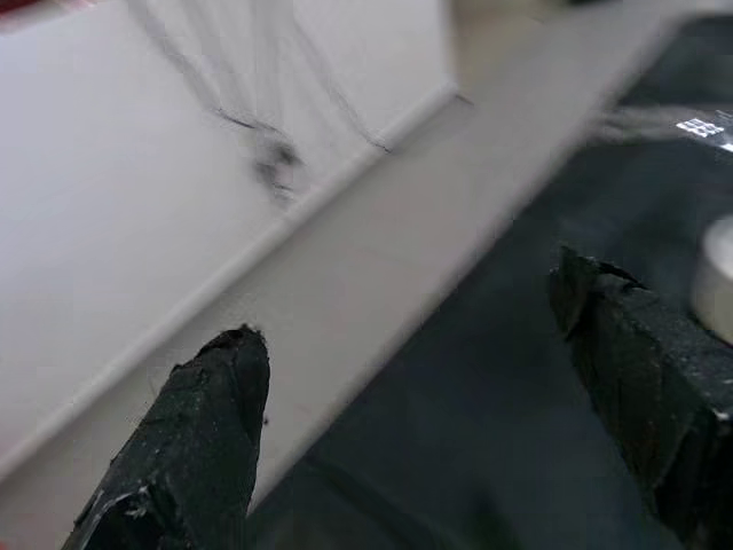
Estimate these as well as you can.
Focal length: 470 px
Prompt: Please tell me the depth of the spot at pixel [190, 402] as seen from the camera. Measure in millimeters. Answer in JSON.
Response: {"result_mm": 72}

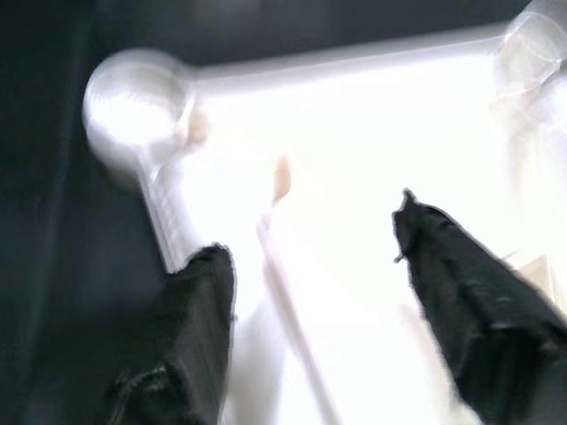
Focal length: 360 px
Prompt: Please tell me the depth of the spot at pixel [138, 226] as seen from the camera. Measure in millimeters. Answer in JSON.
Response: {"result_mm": 177}

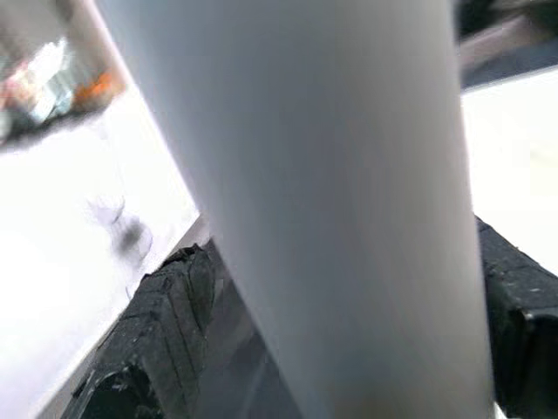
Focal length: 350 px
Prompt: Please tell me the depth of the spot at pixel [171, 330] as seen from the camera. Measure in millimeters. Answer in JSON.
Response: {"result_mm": 70}

